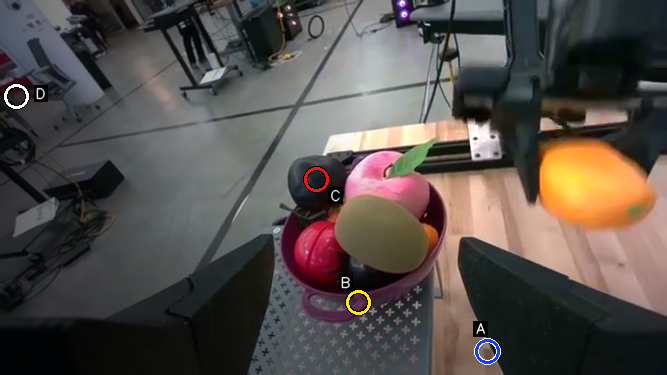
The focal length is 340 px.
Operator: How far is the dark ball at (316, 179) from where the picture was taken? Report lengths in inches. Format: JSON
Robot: {"estimate_in": 12.0}
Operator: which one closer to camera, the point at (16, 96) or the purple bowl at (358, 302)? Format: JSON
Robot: {"estimate": "purple bowl at (358, 302)"}
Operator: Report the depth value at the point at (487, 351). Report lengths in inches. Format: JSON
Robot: {"estimate_in": 15.0}
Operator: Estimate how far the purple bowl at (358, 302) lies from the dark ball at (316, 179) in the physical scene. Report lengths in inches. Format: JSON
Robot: {"estimate_in": 4.6}
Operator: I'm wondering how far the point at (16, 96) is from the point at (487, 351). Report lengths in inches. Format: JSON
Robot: {"estimate_in": 258.4}
